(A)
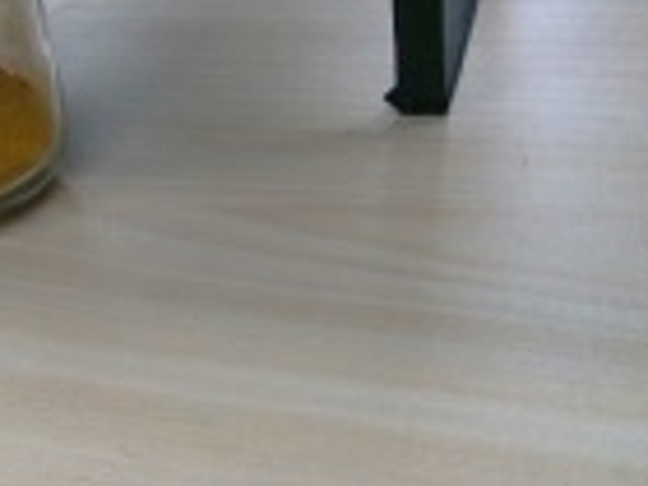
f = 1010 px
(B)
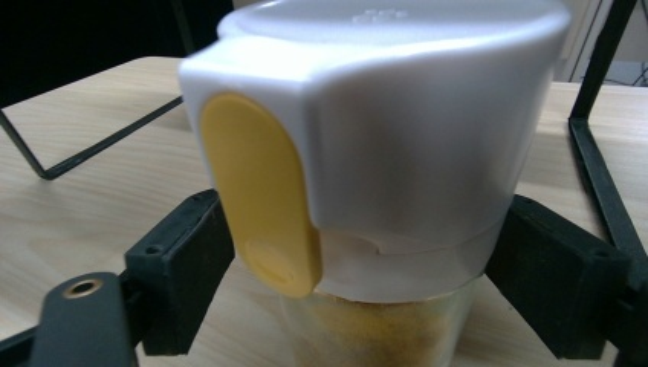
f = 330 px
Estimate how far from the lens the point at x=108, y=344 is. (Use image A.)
~24.2 cm.

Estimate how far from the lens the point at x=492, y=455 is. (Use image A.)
~20.9 cm.

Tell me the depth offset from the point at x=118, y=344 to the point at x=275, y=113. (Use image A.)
~9.0 cm.

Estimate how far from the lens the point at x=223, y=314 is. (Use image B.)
~19.7 cm.

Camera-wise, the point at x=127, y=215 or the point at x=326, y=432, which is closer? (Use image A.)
The point at x=326, y=432.

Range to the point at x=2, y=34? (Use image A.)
~27.1 cm.

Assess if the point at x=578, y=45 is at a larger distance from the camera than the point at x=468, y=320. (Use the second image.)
Yes.

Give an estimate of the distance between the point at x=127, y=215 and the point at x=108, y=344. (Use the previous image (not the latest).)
~5.6 cm.

